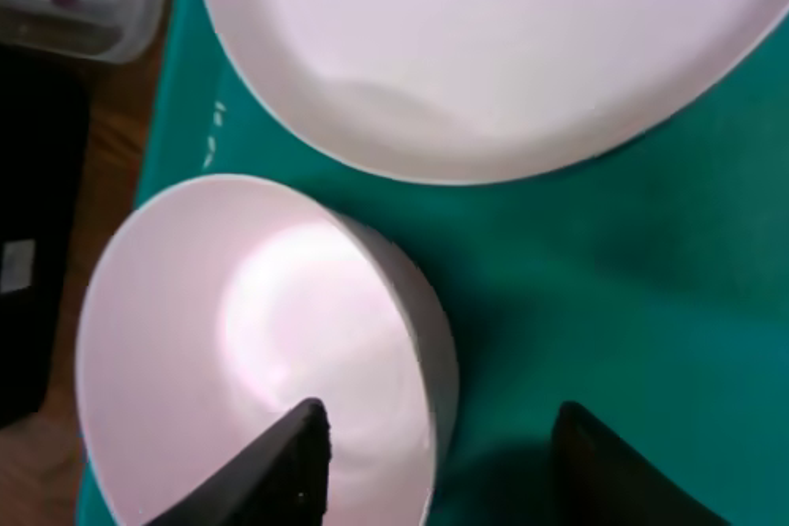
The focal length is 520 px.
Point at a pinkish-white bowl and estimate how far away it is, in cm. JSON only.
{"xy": [253, 351], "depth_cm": 18.6}
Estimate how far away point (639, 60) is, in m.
0.135
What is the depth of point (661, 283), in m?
0.139
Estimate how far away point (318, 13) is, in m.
0.175
